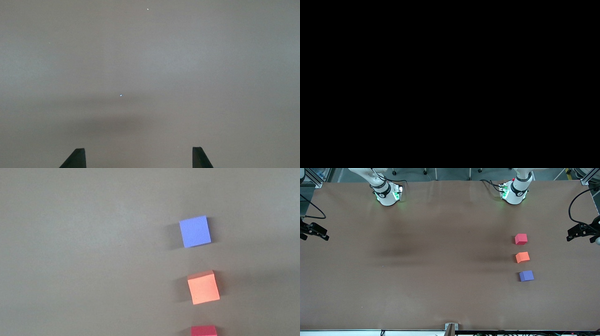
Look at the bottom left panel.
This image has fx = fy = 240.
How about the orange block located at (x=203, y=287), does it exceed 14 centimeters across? no
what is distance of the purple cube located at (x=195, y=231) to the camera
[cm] about 53.0 centimeters
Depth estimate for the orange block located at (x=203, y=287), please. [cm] about 54.4 centimeters
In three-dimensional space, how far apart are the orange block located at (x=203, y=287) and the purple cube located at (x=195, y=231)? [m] about 0.128 meters
